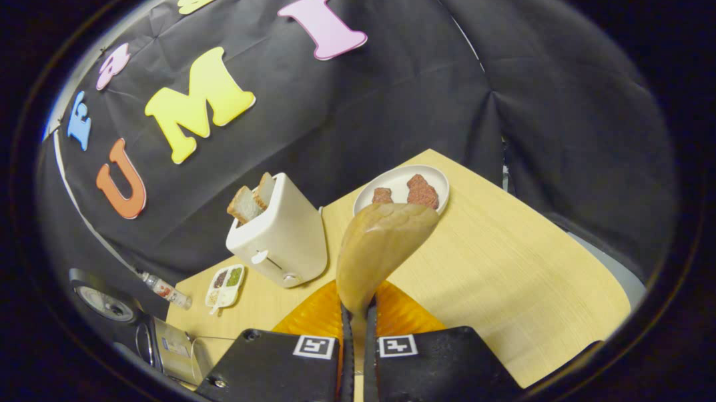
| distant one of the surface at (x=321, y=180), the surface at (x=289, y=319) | the surface at (x=321, y=180) |
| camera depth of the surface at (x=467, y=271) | 10.0 inches |
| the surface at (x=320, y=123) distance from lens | 22.9 inches |
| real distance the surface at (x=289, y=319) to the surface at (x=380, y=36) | 30.1 inches |
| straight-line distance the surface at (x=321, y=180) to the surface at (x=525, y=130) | 31.2 inches |
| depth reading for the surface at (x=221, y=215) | 24.7 inches |
